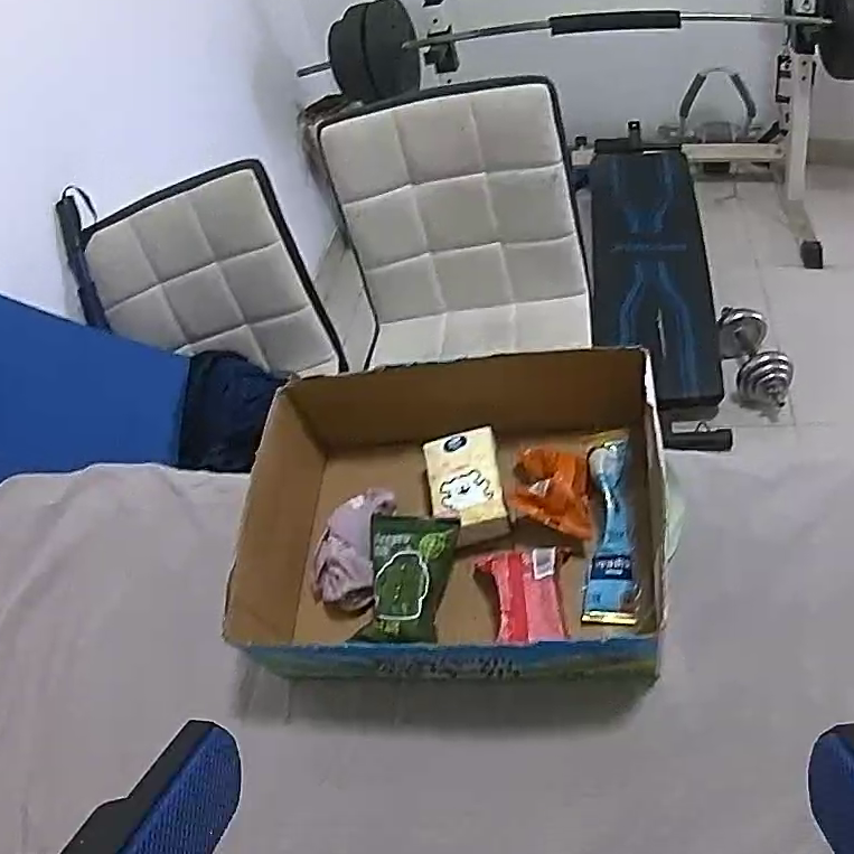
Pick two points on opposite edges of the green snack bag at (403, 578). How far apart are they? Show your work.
Actual size ≈ 5.8 cm
Opposite edges: (374, 574), (444, 585)
Size in pixels = √((444 − 374)² + (585 − 574)²) = 71 px
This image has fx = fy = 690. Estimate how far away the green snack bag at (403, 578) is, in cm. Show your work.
Distance from the camera = focal length × actual size / size in pixels = 690 × 5.8 / 71 = 56.4 cm
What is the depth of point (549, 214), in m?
1.064
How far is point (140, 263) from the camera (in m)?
1.009
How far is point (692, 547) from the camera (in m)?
0.583
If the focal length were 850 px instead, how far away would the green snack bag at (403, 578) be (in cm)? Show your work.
Distance from the camera = focal length × actual size / size in pixels = 850 × 5.8 / 71 = 69.4 cm
